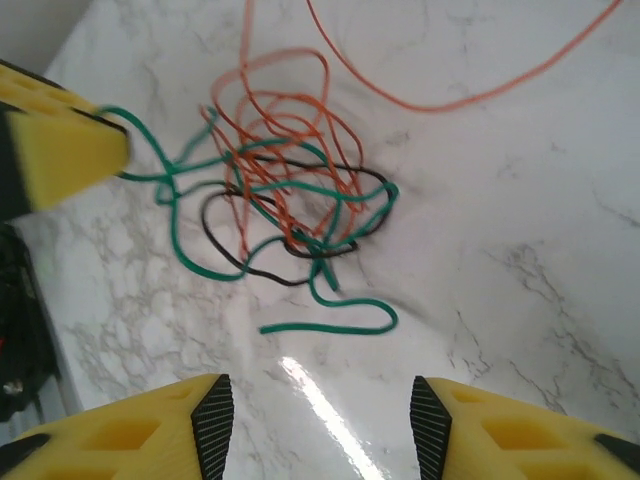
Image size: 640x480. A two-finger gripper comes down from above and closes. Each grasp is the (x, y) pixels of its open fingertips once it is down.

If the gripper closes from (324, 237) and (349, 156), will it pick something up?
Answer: Yes

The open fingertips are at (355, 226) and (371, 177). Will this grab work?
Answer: No

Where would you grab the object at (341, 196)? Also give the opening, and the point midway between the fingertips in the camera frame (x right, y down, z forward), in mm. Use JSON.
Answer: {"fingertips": [[323, 218], [340, 171]], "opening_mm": 27, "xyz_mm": [6, -26, 215]}

